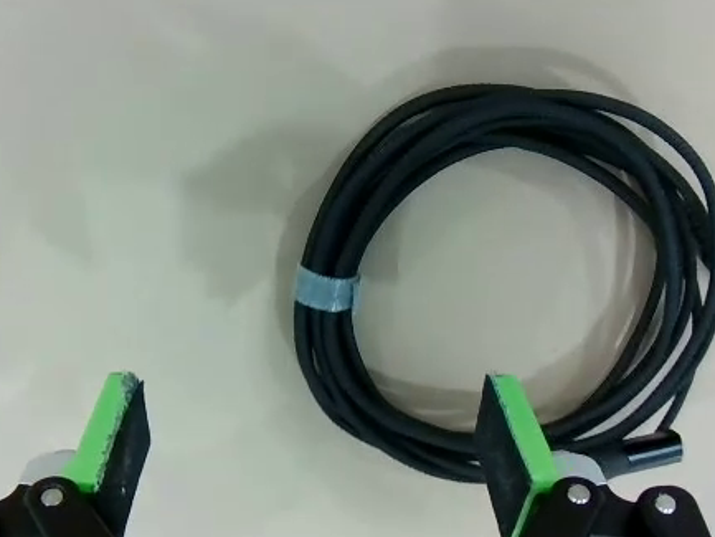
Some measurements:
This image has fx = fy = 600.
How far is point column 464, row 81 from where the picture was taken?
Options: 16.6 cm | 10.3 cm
16.6 cm
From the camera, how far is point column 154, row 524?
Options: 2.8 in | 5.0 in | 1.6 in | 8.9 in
8.9 in
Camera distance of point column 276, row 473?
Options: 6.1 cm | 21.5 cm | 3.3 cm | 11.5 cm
21.5 cm
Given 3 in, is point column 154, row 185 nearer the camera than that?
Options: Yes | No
No
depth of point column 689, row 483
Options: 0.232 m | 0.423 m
0.232 m
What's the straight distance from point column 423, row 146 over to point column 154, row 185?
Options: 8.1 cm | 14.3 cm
8.1 cm
